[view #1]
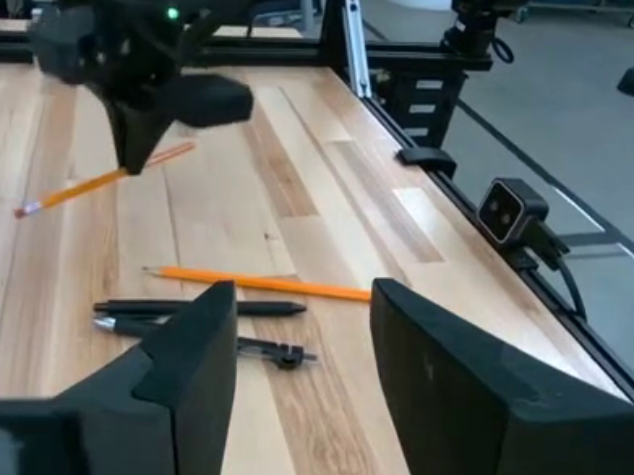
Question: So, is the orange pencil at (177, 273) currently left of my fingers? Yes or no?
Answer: yes

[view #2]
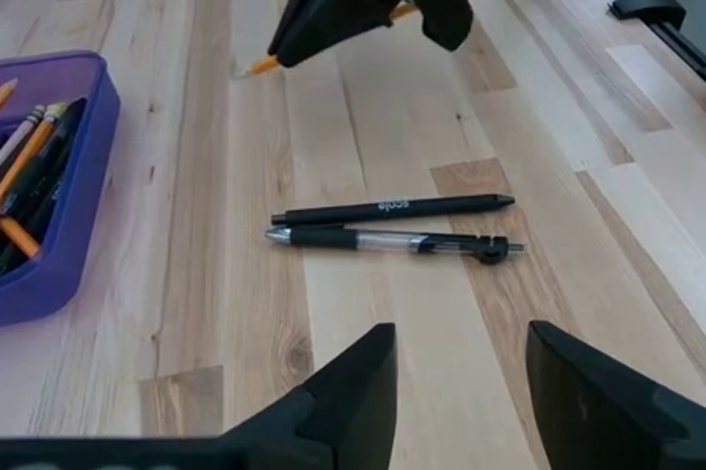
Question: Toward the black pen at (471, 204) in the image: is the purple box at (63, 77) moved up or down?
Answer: down

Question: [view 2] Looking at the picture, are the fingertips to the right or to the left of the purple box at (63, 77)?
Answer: right

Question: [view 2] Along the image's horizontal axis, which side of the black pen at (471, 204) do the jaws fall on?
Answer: left

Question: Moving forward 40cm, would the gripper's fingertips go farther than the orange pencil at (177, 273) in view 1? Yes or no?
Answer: yes

